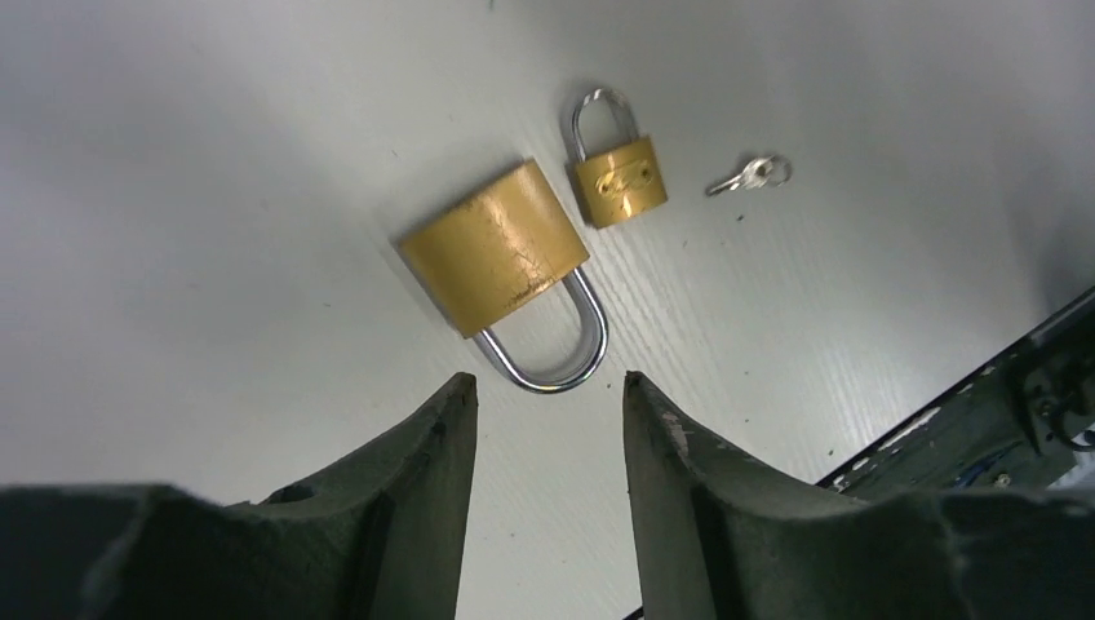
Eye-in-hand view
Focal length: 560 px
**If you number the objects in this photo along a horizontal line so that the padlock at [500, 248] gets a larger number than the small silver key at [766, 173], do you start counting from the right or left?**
right

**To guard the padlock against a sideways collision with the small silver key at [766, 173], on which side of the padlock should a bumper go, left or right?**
right

